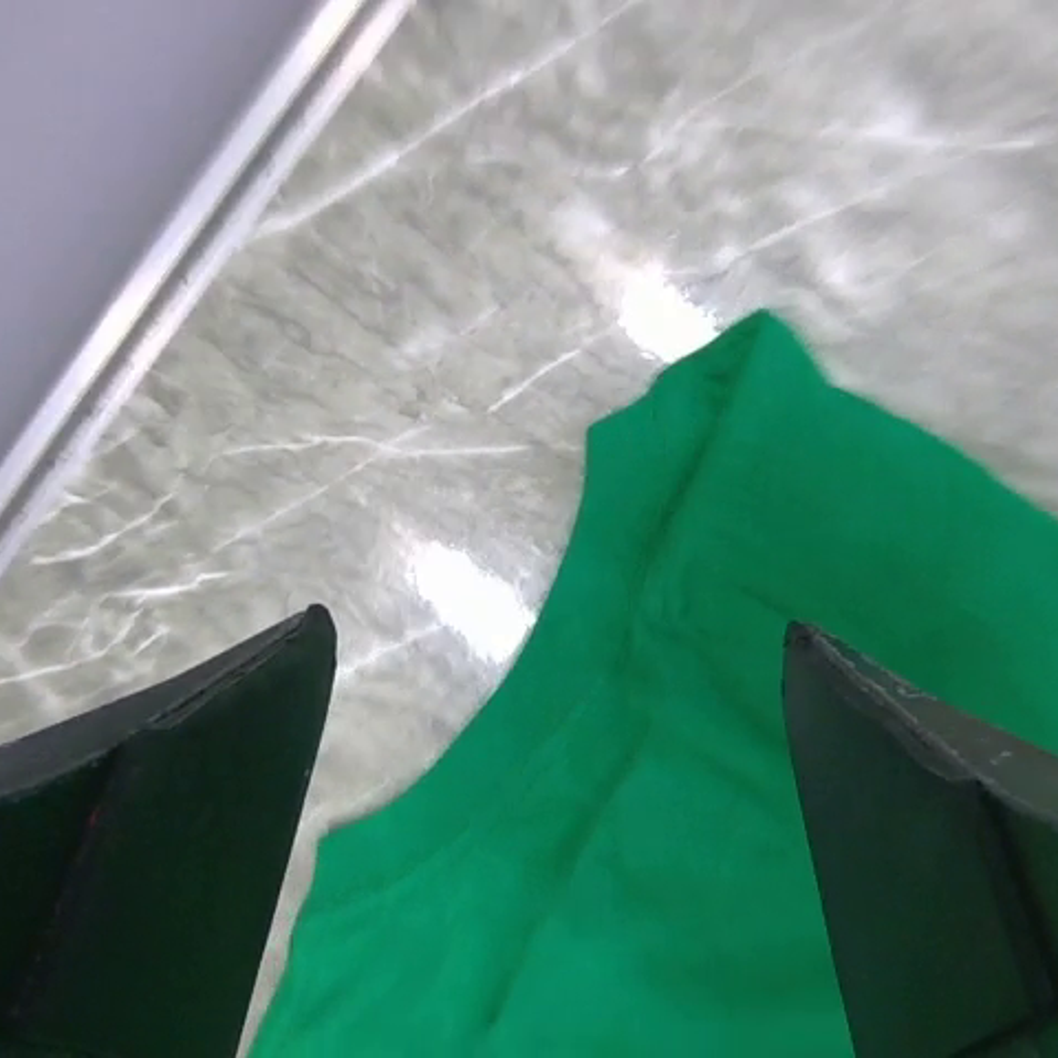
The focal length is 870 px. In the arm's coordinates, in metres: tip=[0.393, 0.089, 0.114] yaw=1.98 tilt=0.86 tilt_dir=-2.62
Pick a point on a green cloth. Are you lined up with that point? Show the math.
Green cloth: pixel (589, 887)
Where the gripper would land if lowered vertically: (615, 588)
Error right in the picture ~ -0.007 m
Error up in the picture ~ -0.087 m
Picture right, in the arm's axes = (cos(yaw), sin(yaw)) = (cos(1.98), sin(1.98)) = (-0.398, 0.917)
Picture up, in the arm's axes = (-sin(yaw), cos(yaw)) = (-0.917, -0.398)
Move = error right * picture right + error up * picture up = -0.007 * (-0.398, 0.917) + (-0.087) * (-0.917, -0.398) = (0.083, 0.028) m
Target = tip + move = (0.393, 0.089) + (0.083, 0.028) = (0.476, 0.117) m
Length of the move = sqrt(0.083**2 + 0.028**2) = 0.088 m
Lined up (within 0.02 m)? 0.088 >= 0.02, so no
